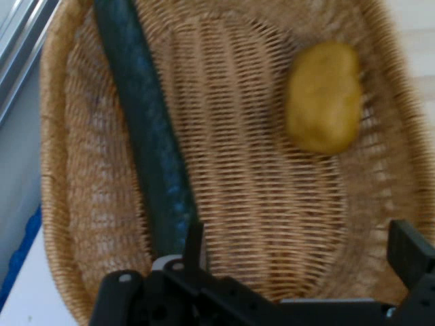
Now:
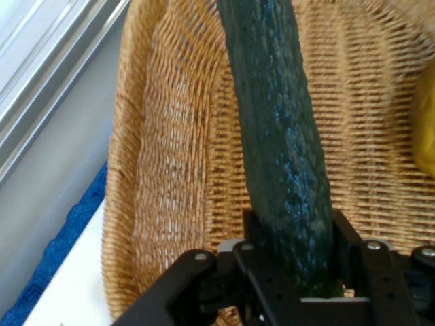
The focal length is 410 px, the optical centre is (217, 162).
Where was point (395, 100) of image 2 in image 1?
[275, 92]
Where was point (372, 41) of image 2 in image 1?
[252, 47]
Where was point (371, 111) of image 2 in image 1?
[257, 103]
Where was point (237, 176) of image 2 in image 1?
hidden
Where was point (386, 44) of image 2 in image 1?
[263, 48]
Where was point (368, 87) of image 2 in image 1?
[253, 85]
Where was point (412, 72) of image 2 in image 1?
[285, 68]
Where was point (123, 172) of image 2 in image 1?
[54, 176]
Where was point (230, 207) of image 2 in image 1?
hidden
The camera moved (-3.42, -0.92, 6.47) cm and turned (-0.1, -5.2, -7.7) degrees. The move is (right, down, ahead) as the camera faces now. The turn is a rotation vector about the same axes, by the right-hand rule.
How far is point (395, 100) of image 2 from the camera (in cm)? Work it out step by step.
Match in image 1: (275, 92)
Lens distortion: small
With the camera's turn undone = (275, 92) rotated by (0.1, 5.2, 7.7) degrees = (323, 101)
Parallax in x = 323 − 395 = -72 px
Pixels from centre = 323 − 217 = 106 px
Depth = (focal length × move right − pixels from centre × move ahead) ÷ parallax = (410 × (-3.42) − 106 × 6.47) ÷ (-72) = (-1402.2 − 685.82) ÷ (-72) = -2088.02 ÷ (-72) = 29.0 cm
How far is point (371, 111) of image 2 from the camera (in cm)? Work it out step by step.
Match in image 1: (257, 103)
Lens distortion: small
With the camera's turn undone = (257, 103) rotated by (0.1, 5.2, 7.7) degrees = (303, 110)
Parallax in x = 303 − 371 = -68 px
Pixels from centre = 303 − 217 = 86 px
Depth = (focal length × move right − pixels from centre × move ahead) ÷ parallax = (410 × (-3.42) − 86 × 6.47) ÷ (-68) = (-1402.2 − 556.42) ÷ (-68) = -1958.62 ÷ (-68) = 28.8 cm
